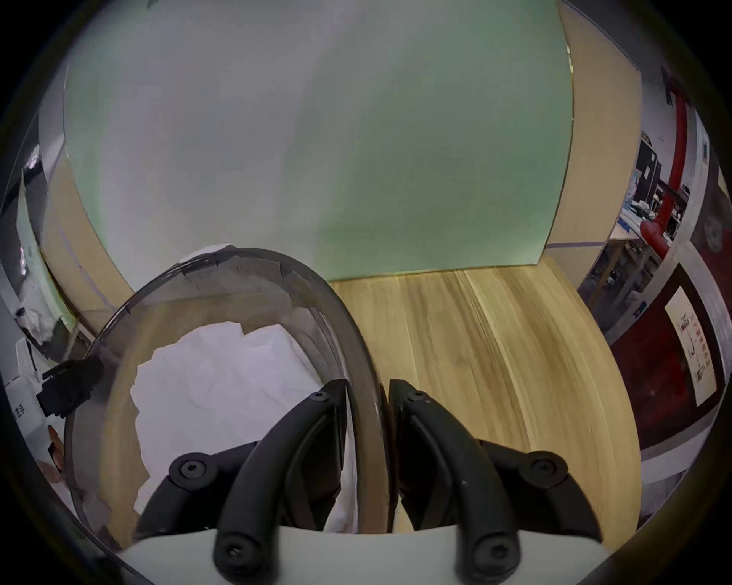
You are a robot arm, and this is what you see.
### Pixel (379, 217) — depth? No need to be exact.
approximately 34 cm

### dist pixel (374, 134) to pixel (401, 290)? No need to be exact.
approximately 27 cm

### Need the farther of pixel (374, 134) and pixel (355, 220) from the camera.
pixel (355, 220)

### How much distance separates the camera from pixel (450, 424)? No need to be exact.
approximately 6 cm

